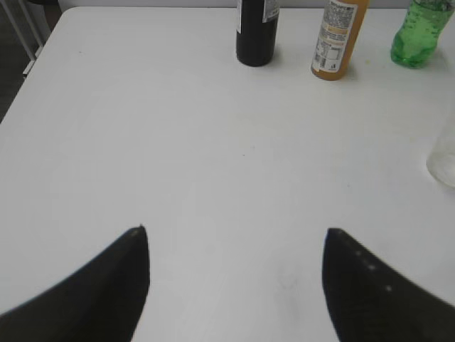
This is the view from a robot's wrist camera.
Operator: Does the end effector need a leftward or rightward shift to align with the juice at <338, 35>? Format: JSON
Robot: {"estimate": "right"}
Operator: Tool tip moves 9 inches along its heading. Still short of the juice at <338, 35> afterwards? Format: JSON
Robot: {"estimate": true}
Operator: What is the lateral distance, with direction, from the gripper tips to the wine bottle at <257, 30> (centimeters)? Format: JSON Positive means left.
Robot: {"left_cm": -3.5}
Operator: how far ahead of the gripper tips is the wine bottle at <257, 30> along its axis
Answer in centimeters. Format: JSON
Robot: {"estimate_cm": 43.7}
